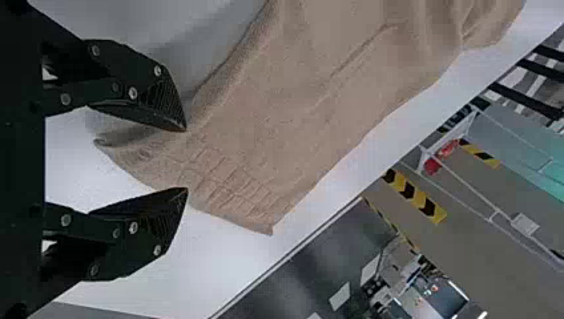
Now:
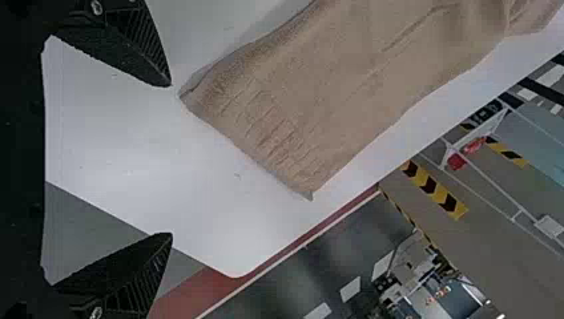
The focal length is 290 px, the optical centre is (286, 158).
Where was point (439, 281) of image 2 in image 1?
[426, 280]
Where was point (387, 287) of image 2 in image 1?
[376, 291]
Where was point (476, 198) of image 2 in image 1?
[454, 201]
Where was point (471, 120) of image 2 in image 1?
[446, 124]
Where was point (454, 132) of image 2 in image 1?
[430, 137]
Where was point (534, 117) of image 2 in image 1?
[500, 118]
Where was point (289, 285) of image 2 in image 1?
[276, 299]
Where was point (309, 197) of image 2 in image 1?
[268, 232]
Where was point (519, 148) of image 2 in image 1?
[490, 148]
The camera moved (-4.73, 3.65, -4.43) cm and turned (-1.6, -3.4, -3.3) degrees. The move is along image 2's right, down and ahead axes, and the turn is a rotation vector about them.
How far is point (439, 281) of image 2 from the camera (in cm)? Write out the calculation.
In image 1: (426, 280)
Lens distortion: small
Corrected for the turn = (426, 280) rotated by (1.6, 3.4, 3.3) degrees = (439, 283)
Parallax in y = 283 - 281 = 2 px, too small to triangulate
Depth ≈ 919.9 cm
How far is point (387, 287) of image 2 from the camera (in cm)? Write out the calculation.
In image 1: (376, 291)
Lens distortion: small
Corrected for the turn = (376, 291) rotated by (1.6, 3.4, 3.3) degrees = (386, 289)
Parallax in y = 289 - 287 = 2 px, too small to triangulate
Depth ≈ 804.2 cm
